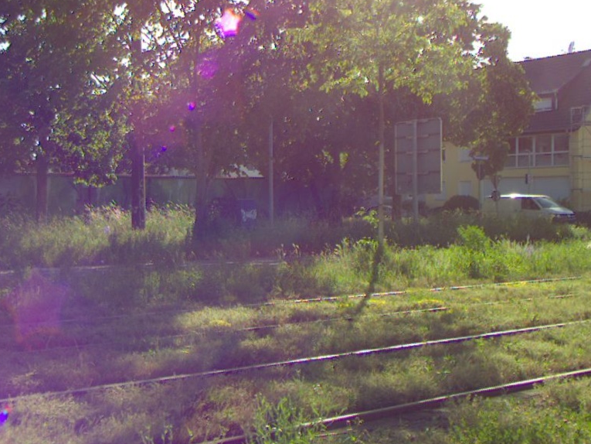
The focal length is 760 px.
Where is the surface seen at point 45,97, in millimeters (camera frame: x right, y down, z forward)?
(-7720, -3709, 22610)

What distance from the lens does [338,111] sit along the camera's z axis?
33.4m

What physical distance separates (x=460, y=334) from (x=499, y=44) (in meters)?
34.6

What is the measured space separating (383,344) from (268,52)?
15573mm

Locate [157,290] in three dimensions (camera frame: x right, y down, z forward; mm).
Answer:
(-1988, 962, 10917)

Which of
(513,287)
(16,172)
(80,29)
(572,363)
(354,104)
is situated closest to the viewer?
(572,363)

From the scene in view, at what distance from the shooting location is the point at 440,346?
7.80 m

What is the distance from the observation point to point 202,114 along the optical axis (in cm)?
2159

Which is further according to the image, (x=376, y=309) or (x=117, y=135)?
(x=117, y=135)

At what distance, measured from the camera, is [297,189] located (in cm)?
3879

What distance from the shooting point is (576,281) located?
46.0 feet

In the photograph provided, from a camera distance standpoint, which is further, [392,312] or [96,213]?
[96,213]

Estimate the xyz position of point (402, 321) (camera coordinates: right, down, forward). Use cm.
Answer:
(116, 108, 919)

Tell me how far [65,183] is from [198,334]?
946 inches

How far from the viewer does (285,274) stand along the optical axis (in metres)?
13.0

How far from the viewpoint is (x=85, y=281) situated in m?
11.1

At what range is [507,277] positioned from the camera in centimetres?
1488

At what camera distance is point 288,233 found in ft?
78.1

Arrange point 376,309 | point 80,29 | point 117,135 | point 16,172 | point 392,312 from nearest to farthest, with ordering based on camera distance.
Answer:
point 392,312 → point 376,309 → point 80,29 → point 117,135 → point 16,172

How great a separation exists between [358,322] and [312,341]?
4.04 feet

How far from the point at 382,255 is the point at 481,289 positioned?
2.85 meters

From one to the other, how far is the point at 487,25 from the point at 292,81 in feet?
66.2

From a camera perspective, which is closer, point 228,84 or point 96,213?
point 228,84
